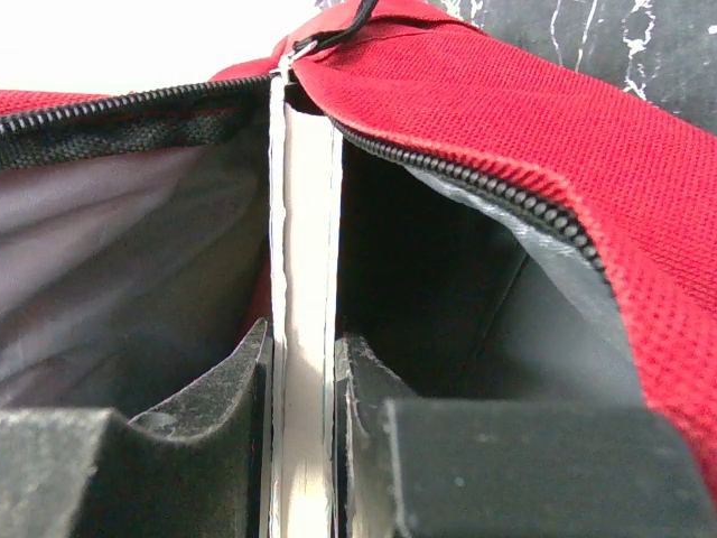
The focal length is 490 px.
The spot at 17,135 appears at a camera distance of 4.4 in.
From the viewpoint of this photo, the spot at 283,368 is 4.7 in away.
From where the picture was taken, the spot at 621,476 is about 1.3 in away.
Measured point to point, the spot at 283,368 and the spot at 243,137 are 2.8 in apart.
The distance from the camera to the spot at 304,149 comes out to 4.5 in.
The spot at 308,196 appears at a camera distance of 4.6 in.
